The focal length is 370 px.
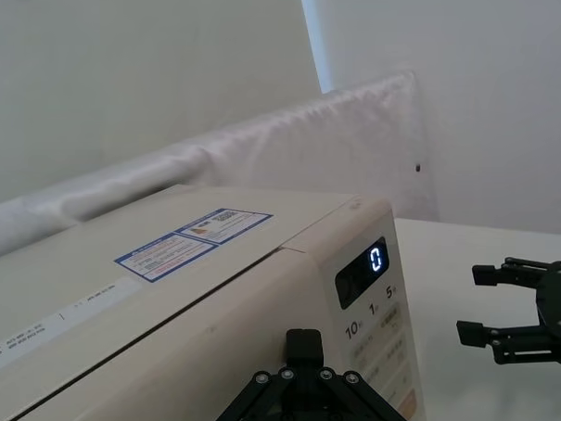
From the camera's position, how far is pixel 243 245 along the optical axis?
0.214 m

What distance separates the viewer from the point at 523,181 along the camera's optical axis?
732 mm

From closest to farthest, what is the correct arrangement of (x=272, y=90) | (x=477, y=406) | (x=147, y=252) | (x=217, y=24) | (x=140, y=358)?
(x=140, y=358), (x=147, y=252), (x=477, y=406), (x=217, y=24), (x=272, y=90)

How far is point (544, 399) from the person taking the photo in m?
0.342

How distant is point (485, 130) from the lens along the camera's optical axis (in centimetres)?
73.4

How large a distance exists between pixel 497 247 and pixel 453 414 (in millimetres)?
343

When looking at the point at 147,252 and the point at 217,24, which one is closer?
the point at 147,252

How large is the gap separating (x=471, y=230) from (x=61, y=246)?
0.645 metres

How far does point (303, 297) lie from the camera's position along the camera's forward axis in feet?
0.609

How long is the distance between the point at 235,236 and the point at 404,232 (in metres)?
0.574

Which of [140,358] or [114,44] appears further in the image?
[114,44]

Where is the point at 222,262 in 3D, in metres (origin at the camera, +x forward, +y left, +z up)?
(0.197, 0.031, -0.028)

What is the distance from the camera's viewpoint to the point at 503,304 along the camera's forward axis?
470mm

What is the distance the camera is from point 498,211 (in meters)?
0.784

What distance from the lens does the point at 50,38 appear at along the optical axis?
0.457 metres

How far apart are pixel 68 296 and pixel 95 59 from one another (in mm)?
407

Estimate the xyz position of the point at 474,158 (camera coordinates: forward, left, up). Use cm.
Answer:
(76.8, -40.8, 11.0)

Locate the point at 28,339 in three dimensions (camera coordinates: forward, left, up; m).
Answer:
(0.175, 0.120, -0.062)

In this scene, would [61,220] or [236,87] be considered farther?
[236,87]

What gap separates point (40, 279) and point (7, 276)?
46mm

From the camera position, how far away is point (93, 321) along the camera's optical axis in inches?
6.71

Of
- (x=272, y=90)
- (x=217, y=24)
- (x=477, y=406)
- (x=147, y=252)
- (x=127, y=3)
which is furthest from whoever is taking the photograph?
(x=272, y=90)

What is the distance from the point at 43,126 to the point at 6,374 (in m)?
0.405
